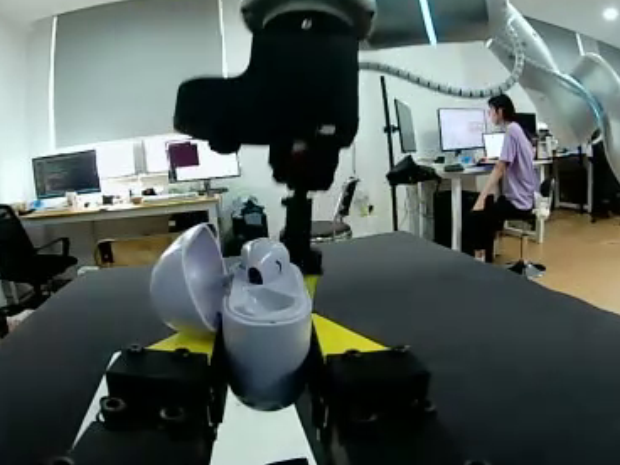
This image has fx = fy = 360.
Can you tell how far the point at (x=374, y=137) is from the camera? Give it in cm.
It's about 301.9 cm away.
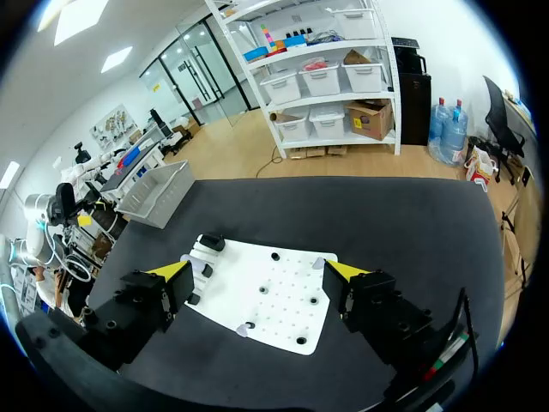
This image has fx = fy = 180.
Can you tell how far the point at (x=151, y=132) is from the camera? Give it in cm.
It's about 341.4 cm away.
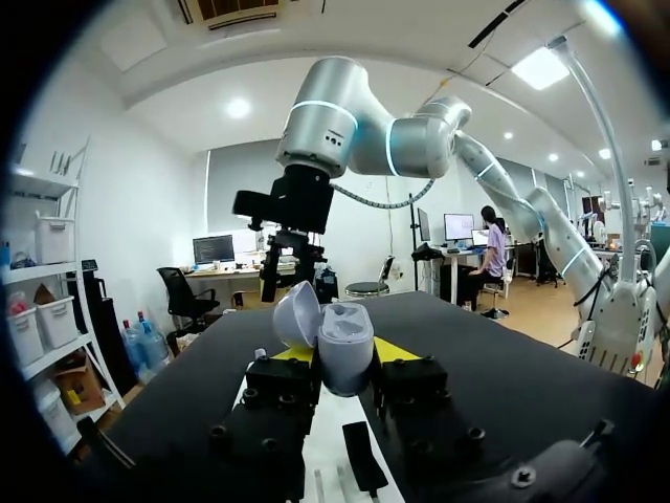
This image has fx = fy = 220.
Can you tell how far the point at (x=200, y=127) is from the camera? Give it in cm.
It's about 191.4 cm away.
